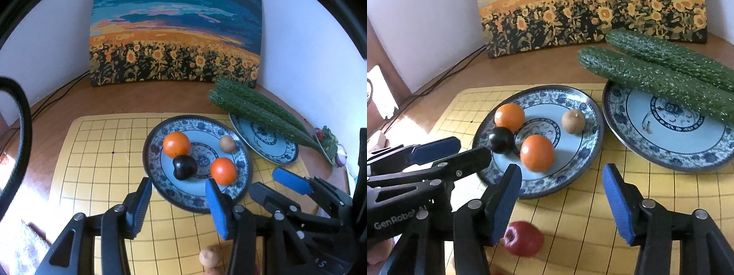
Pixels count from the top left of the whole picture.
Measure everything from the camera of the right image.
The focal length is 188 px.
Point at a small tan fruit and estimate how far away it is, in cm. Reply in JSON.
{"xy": [573, 121], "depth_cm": 17.8}
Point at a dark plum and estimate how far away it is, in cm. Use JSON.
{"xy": [501, 139], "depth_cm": 17.8}
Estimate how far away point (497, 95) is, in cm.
28.3
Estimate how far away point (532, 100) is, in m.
0.241
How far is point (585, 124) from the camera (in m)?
0.194
